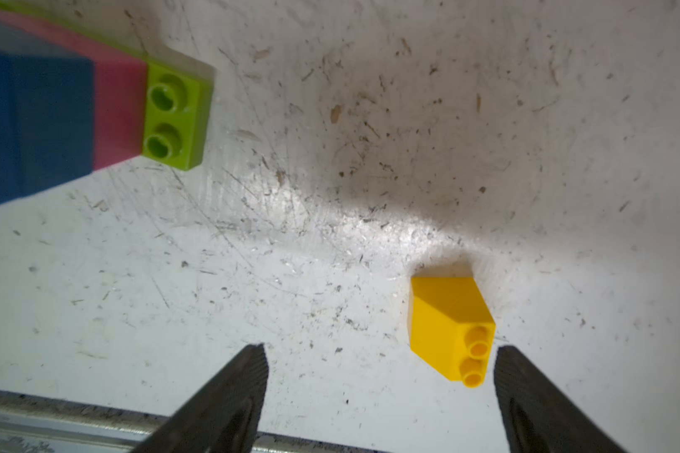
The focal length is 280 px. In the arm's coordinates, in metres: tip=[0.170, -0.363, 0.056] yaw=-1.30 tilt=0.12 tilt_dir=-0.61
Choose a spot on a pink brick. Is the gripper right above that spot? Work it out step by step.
Pink brick: pixel (122, 71)
Going straight down, the gripper lands at: (373, 277)
Error right in the picture ≈ -0.075 m
Error up in the picture ≈ 0.086 m
Picture right, in the arm's axes = (cos(yaw), sin(yaw)) = (cos(-1.30), sin(-1.30)) = (0.267, -0.964)
Picture up, in the arm's axes = (-sin(yaw), cos(yaw)) = (0.964, 0.267)
Move = error right × picture right + error up × picture up = -0.075 × (0.267, -0.964) + 0.086 × (0.964, 0.267) = (0.063, 0.095) m
New position = tip + move = (0.170, -0.363) + (0.063, 0.095) = (0.233, -0.268) m
Distance to move = √(0.063² + 0.095²) = 0.114 m
Lined up (within 0.02 m)? 0.114 ≥ 0.02, so no
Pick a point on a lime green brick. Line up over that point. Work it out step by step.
Lime green brick: pixel (178, 92)
Going straight down, the gripper lands at: (373, 277)
Error right in the picture ≈ -0.064 m
Error up in the picture ≈ 0.080 m
Picture right, in the arm's axes = (cos(yaw), sin(yaw)) = (cos(-1.30), sin(-1.30)) = (0.267, -0.964)
Picture up, in the arm's axes = (-sin(yaw), cos(yaw)) = (0.964, 0.267)
Move = error right × picture right + error up × picture up = -0.064 × (0.267, -0.964) + 0.080 × (0.964, 0.267) = (0.060, 0.083) m
New position = tip + move = (0.170, -0.363) + (0.060, 0.083) = (0.230, -0.280) m
Distance to move = √(0.060² + 0.083²) = 0.102 m
Lined up already (within 0.02 m)? 0.102 ≥ 0.02, so no
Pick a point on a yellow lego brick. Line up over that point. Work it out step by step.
Yellow lego brick: pixel (450, 321)
Going straight down, the gripper lands at: (373, 277)
Error right in the picture ≈ 0.030 m
Error up in the picture ≈ -0.002 m
Picture right, in the arm's axes = (cos(yaw), sin(yaw)) = (cos(-1.30), sin(-1.30)) = (0.267, -0.964)
Picture up, in the arm's axes = (-sin(yaw), cos(yaw)) = (0.964, 0.267)
Move = error right × picture right + error up × picture up = 0.030 × (0.267, -0.964) + (-0.002) × (0.964, 0.267) = (0.006, -0.029) m
New position = tip + move = (0.170, -0.363) + (0.006, -0.029) = (0.176, -0.392) m
Distance to move = √(0.006² + (-0.029)²) = 0.030 m
Lined up already (within 0.02 m)? 0.030 ≥ 0.02, so no
